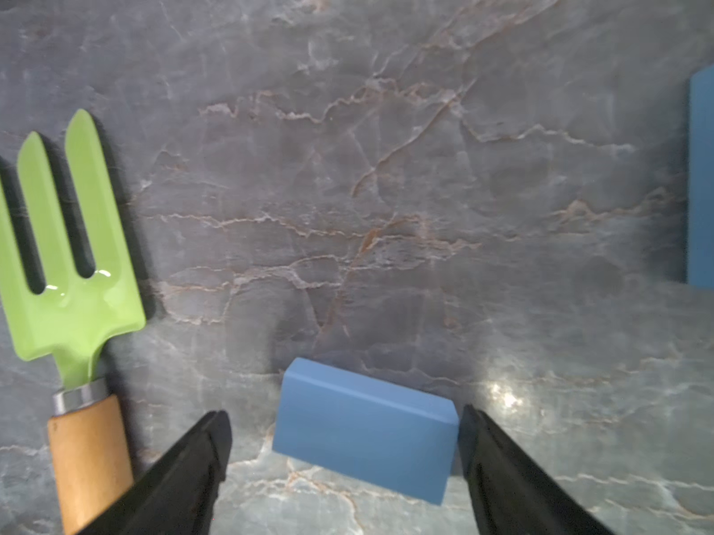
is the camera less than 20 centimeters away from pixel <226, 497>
Yes.
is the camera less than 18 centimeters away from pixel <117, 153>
Yes.
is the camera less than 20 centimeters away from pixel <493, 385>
Yes.
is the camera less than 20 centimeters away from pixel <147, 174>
Yes.
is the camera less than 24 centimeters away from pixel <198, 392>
Yes.
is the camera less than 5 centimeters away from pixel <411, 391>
No.
